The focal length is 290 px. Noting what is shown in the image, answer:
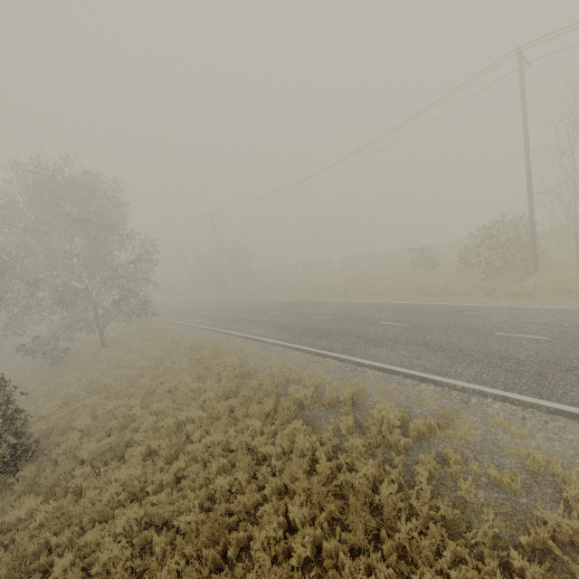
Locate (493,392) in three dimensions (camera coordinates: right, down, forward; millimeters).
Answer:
(5580, 2808, 7918)

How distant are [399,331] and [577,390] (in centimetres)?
633

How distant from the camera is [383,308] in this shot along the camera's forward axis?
1697 centimetres

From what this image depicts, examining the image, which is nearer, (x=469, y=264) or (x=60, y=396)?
(x=60, y=396)

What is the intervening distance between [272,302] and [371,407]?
1807cm

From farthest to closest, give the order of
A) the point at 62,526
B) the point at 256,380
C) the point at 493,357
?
the point at 256,380
the point at 493,357
the point at 62,526

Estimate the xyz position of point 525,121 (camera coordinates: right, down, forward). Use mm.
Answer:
(12993, -9252, 15961)

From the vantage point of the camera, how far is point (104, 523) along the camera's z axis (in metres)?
6.70

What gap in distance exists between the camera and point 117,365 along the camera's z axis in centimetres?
1766

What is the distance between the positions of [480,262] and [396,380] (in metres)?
13.3

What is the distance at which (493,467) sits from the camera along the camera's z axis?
594cm

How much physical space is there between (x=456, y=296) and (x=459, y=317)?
4.51 meters

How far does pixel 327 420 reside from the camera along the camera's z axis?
8648 millimetres

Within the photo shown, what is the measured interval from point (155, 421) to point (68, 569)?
14.8 feet

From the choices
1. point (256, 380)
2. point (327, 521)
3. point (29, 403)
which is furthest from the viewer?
point (29, 403)

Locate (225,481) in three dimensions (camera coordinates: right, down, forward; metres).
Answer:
(-1.49, 4.51, 6.79)

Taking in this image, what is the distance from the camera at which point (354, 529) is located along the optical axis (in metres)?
5.30

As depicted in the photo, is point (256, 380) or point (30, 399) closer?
point (256, 380)

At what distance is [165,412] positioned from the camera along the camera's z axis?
36.3 feet

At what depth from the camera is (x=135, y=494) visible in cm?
758

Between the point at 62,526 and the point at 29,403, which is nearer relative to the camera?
the point at 62,526

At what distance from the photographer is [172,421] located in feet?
32.7

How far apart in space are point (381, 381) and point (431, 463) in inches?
153
